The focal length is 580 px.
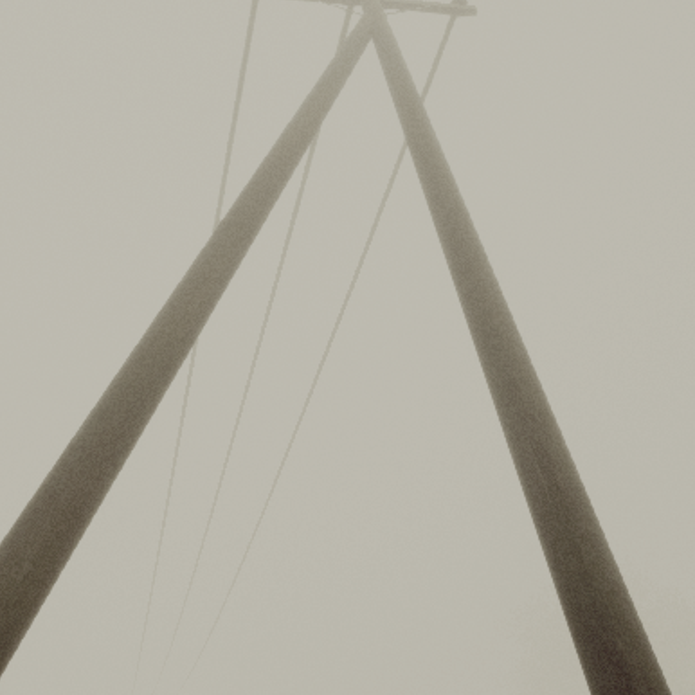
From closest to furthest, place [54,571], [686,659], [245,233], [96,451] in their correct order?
1. [54,571]
2. [96,451]
3. [245,233]
4. [686,659]

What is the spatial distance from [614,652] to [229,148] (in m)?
8.29

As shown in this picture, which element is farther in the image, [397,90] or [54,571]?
[397,90]

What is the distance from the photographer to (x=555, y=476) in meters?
2.62

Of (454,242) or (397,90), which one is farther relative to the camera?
(397,90)

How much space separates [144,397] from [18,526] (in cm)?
77

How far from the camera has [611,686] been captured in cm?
205

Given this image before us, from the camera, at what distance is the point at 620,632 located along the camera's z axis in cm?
215

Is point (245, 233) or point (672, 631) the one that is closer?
point (245, 233)

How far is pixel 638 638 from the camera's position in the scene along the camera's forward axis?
2146 millimetres

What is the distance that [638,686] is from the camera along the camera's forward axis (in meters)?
2.02

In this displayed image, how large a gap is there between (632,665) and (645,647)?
10 centimetres

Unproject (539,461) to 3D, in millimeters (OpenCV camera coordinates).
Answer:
(864, 529, 2690)

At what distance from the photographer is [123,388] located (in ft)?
8.42

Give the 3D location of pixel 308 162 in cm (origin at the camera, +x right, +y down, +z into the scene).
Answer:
(-67, -290, 937)

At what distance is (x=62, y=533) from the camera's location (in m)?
2.08

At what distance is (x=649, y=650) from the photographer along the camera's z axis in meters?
2.13

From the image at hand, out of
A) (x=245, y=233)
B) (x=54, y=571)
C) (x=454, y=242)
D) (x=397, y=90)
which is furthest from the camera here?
(x=397, y=90)
